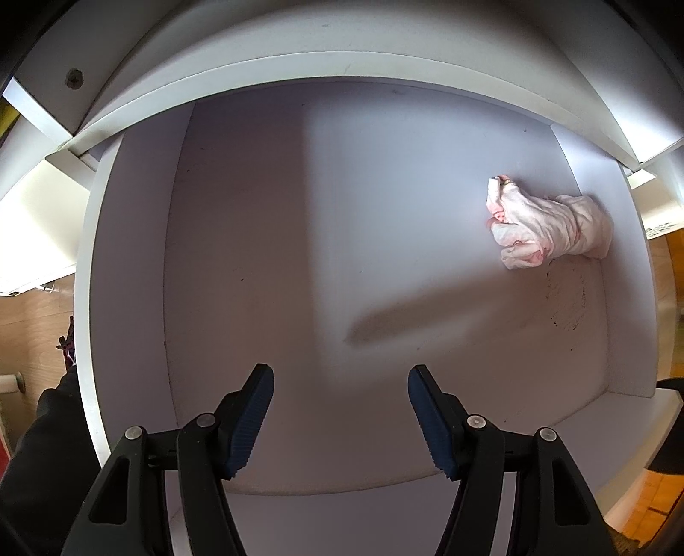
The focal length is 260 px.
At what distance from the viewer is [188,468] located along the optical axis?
0.165 feet

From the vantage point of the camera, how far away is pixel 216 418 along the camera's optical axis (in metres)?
0.075

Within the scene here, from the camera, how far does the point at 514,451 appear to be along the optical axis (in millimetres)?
57

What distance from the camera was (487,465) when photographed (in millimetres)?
51

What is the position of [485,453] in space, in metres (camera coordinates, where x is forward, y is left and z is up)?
(0.056, -0.041, -0.044)

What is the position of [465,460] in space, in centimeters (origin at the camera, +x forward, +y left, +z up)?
(5.9, -3.6, -4.7)

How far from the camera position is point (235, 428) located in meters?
0.074

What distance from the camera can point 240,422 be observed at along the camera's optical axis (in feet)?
0.255

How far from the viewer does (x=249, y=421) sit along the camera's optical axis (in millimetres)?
85

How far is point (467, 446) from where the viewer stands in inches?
2.52

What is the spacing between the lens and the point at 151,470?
0.052 metres

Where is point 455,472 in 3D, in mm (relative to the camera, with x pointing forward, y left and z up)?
(58, -33, -51)
